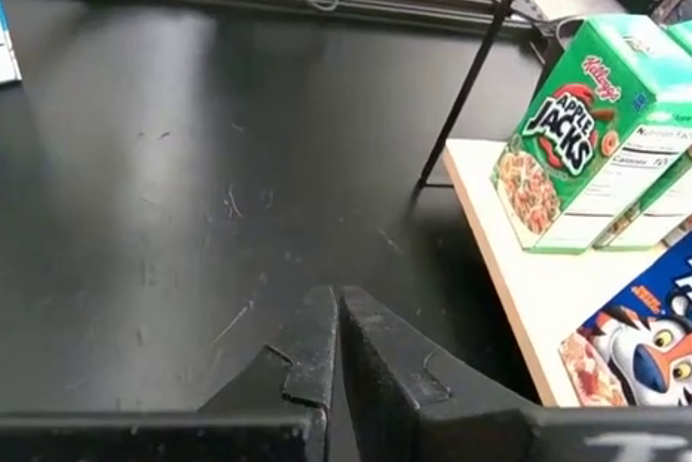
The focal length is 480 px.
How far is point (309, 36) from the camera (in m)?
0.522
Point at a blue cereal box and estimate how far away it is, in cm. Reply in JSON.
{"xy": [674, 346], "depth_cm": 19.9}
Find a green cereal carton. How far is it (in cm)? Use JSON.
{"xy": [627, 101], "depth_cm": 23.2}
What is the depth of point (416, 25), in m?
0.577
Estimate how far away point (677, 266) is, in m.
0.201
